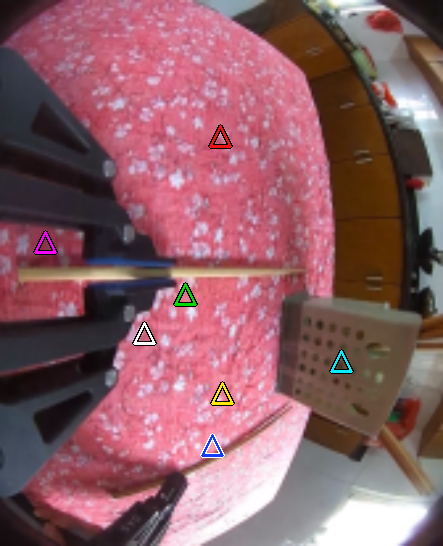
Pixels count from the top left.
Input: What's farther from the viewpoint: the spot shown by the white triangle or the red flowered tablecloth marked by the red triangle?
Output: the red flowered tablecloth marked by the red triangle
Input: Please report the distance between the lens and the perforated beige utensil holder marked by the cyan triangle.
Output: 6.4 in
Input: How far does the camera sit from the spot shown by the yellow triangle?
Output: 6.7 in
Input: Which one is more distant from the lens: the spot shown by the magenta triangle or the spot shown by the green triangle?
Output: the spot shown by the green triangle
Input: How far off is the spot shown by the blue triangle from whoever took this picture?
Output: 6.6 in
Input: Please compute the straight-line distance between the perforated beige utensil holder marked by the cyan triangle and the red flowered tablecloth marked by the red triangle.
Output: 9.0 in
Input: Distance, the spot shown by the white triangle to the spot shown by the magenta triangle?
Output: 3.3 in
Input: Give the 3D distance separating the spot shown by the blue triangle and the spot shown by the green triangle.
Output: 6.8 in
